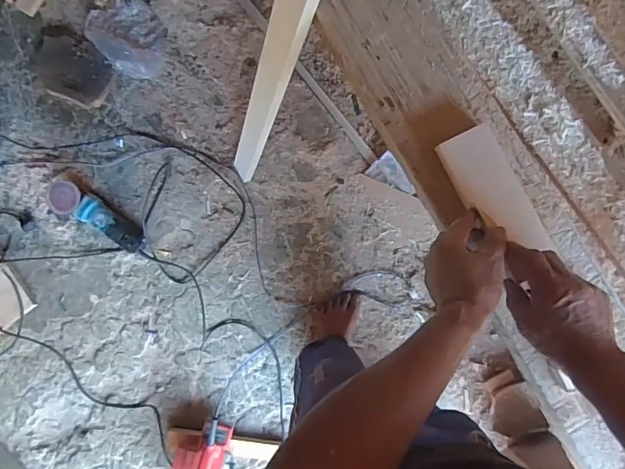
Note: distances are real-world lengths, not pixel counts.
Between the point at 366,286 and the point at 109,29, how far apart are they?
1036 millimetres

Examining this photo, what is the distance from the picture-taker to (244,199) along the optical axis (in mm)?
1276

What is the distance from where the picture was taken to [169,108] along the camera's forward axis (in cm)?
130.1

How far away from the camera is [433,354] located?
41.0cm

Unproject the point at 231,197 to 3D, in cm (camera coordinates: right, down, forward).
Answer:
(-23.0, -10.3, 127.9)

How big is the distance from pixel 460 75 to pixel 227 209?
0.825m

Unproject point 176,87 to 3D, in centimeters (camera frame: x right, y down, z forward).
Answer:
(-39.4, -42.6, 130.5)

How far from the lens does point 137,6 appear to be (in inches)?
51.41

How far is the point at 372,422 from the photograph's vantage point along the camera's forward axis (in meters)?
0.354

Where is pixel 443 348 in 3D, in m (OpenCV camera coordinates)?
(0.118, 0.103, 0.416)

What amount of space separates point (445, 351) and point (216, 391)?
97.0 cm

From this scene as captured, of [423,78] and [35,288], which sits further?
[35,288]

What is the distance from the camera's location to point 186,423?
1236 mm

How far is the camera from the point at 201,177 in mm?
1282

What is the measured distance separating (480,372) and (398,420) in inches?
37.23

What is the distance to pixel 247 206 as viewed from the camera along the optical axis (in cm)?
127.6

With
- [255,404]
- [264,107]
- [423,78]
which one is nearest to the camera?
[423,78]

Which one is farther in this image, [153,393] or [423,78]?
[153,393]

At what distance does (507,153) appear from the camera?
0.580 m

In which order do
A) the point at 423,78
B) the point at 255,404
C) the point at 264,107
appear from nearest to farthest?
the point at 423,78 → the point at 264,107 → the point at 255,404

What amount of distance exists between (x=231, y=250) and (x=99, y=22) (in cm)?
76.1

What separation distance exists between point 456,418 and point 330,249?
557 millimetres
